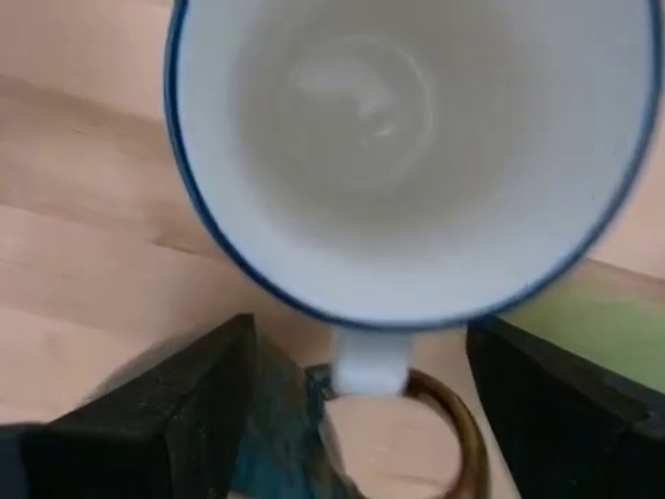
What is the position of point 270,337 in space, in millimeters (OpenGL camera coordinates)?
(-28, -40, -204)

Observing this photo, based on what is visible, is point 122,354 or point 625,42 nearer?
point 625,42

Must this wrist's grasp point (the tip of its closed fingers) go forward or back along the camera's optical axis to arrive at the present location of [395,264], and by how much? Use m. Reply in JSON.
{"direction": "back", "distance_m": 0.027}

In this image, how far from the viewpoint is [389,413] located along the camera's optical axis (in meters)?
0.21

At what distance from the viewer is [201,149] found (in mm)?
76

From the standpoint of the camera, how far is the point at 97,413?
0.06m

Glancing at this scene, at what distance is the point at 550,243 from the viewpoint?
0.08m

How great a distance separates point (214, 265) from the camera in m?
0.19

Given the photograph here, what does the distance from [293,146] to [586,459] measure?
5.61 inches

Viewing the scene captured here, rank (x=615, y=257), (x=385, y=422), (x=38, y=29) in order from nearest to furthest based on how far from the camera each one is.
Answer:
(x=38, y=29), (x=615, y=257), (x=385, y=422)

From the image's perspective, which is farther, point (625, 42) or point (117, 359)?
point (117, 359)

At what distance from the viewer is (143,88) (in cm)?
17.3

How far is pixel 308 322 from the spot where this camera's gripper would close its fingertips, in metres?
0.10

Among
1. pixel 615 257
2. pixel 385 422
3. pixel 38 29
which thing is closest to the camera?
pixel 38 29

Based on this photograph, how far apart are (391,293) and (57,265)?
0.555 feet

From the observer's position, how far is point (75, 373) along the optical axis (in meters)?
0.21

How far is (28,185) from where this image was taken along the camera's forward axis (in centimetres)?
18.1

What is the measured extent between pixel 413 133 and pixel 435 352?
9.8 cm

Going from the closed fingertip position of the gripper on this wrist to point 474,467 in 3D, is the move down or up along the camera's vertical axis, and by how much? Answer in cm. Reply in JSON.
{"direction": "down", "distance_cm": 4.0}

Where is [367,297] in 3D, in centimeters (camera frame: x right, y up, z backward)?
(0.6, -0.9, -8.2)

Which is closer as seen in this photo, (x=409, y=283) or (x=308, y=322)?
(x=409, y=283)

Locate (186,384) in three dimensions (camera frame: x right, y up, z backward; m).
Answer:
(-0.022, -0.021, -0.068)

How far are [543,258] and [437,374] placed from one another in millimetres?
138

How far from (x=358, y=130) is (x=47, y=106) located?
122 millimetres

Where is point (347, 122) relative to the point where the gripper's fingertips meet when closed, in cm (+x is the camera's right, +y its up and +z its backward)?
(-0.3, 6.9, -6.7)

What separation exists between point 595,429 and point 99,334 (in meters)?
0.20

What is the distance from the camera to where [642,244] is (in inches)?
7.59
